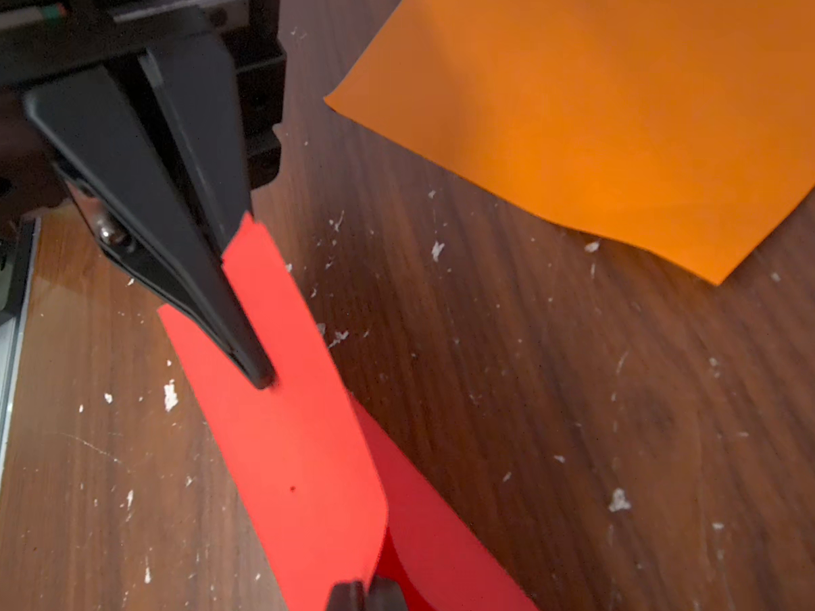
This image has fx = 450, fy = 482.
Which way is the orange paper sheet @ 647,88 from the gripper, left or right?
right
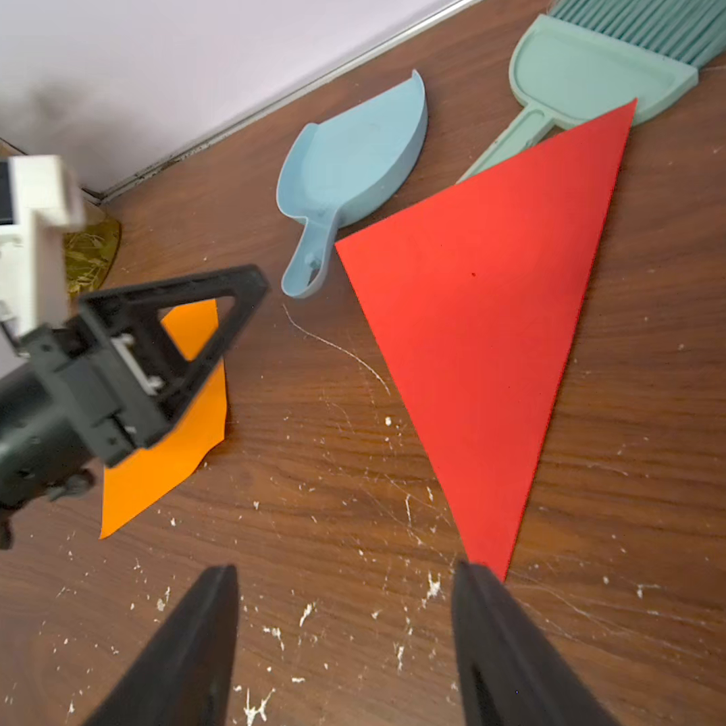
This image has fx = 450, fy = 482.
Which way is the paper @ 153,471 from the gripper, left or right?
left
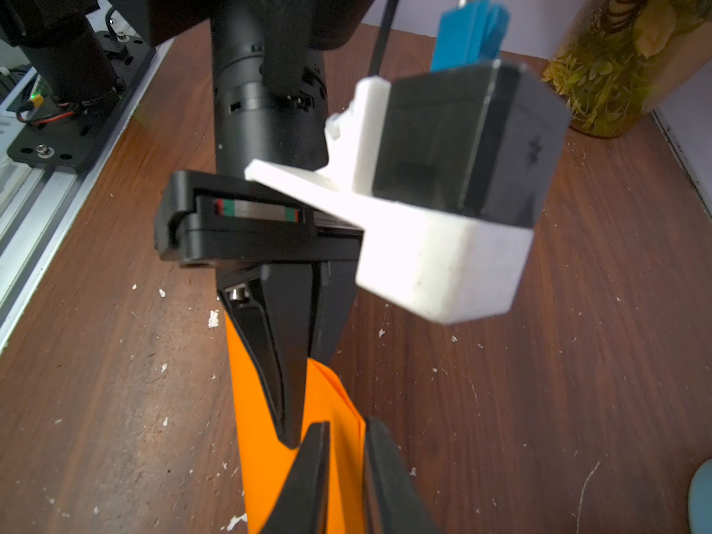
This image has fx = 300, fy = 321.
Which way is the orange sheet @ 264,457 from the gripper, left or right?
left
